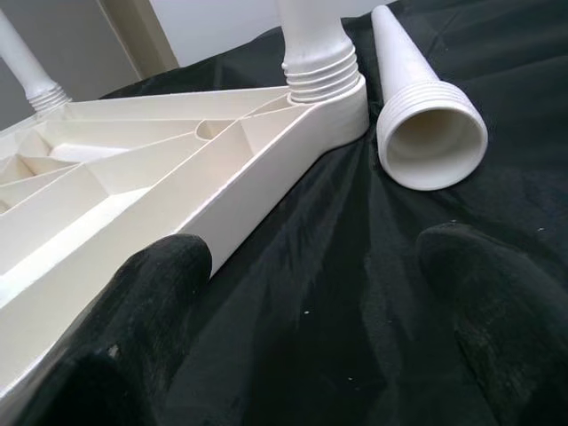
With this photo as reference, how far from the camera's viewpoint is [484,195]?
0.18 meters

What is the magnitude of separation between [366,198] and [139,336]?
0.16m

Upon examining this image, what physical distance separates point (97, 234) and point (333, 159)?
0.15m

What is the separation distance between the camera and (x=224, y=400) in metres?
0.13

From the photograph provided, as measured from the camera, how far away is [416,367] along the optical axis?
116 millimetres

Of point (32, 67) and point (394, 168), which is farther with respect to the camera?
point (32, 67)

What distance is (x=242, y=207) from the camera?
192 millimetres

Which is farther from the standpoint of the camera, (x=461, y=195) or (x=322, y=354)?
(x=461, y=195)

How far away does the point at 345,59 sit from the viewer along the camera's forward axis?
22.8 centimetres

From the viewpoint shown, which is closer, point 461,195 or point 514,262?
point 514,262

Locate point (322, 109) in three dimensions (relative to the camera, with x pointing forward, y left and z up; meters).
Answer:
(0.233, -0.024, 0.064)

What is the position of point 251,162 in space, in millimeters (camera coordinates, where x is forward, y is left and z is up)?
(190, 18, 24)

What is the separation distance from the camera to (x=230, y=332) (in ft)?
0.50

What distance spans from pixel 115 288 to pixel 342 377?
0.278 ft

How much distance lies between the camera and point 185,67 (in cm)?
56.8

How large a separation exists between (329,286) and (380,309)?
0.03 m

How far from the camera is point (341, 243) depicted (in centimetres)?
17.8
